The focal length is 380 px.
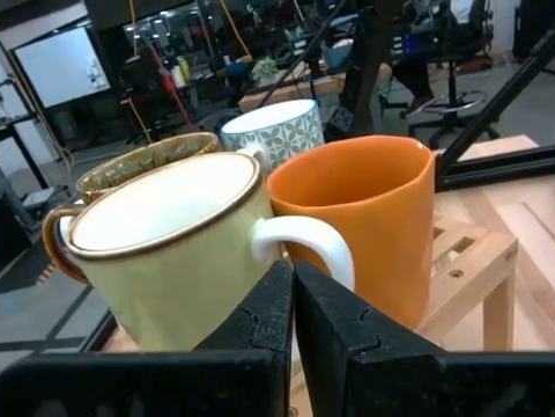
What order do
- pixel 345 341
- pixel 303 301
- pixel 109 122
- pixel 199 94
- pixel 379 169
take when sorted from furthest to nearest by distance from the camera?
pixel 109 122, pixel 199 94, pixel 379 169, pixel 303 301, pixel 345 341

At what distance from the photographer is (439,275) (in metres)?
0.26

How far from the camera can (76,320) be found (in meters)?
2.25

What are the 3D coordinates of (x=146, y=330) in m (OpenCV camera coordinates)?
(-0.052, 0.048, 0.144)

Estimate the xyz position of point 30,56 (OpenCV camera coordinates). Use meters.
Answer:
(-3.090, -1.904, 4.485)

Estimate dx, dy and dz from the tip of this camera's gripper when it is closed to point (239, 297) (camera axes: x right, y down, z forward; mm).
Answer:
(-19, 16, 42)

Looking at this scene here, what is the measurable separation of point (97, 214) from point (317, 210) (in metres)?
0.11

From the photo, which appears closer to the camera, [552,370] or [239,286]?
[552,370]

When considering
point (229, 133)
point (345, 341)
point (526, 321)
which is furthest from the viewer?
point (526, 321)

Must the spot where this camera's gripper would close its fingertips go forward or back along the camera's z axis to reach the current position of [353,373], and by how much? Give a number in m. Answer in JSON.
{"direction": "back", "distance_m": 0.051}

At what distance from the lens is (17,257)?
3384 mm

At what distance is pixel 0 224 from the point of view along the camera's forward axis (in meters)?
3.27

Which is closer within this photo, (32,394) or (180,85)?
(32,394)

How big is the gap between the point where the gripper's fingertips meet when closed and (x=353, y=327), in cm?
4.4

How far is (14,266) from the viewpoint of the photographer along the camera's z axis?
10.516ft

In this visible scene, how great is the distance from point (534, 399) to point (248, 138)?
0.871 feet

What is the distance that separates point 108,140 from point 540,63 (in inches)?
202.46

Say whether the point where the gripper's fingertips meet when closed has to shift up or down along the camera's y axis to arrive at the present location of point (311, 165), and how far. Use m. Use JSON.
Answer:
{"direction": "up", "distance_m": 0.047}

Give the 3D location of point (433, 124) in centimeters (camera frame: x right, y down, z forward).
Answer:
(132.3, -71.5, 326.9)

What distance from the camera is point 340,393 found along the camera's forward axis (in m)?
0.07

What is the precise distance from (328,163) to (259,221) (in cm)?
9.6

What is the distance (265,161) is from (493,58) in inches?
184.50

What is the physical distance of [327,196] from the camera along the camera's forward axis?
0.24 meters

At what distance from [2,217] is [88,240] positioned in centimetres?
401.2

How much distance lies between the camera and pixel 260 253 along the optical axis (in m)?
0.16

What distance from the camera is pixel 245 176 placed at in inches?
6.66

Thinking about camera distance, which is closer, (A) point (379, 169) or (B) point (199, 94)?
(A) point (379, 169)
